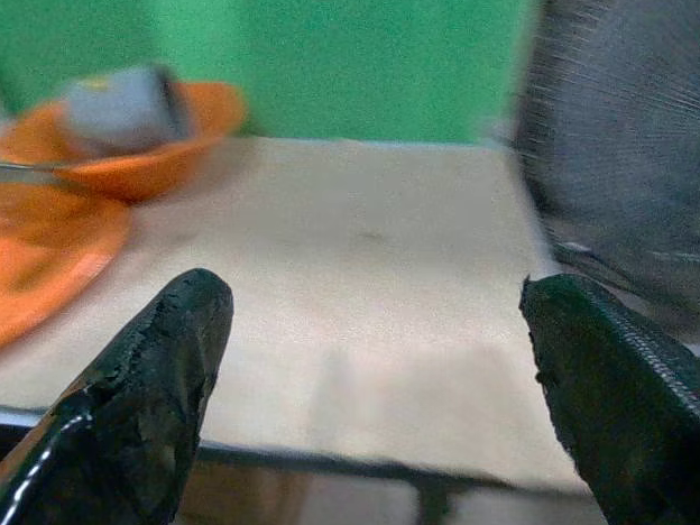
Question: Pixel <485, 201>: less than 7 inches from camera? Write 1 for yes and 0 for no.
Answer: 0

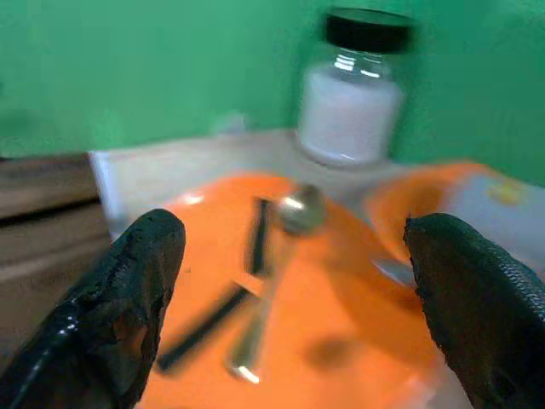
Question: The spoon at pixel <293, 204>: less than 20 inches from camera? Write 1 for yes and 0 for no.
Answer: 1

